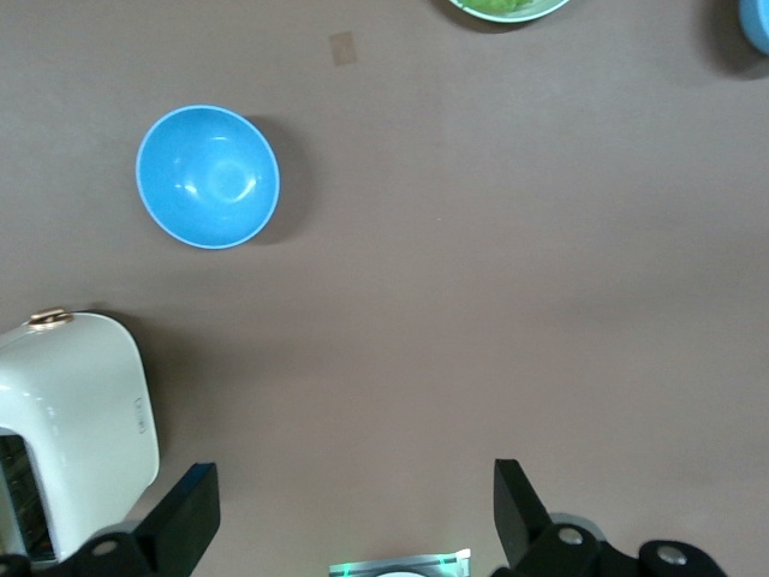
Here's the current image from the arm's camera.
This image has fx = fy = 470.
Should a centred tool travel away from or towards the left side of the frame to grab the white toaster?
Towards
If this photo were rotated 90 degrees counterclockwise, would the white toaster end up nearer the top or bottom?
Bottom
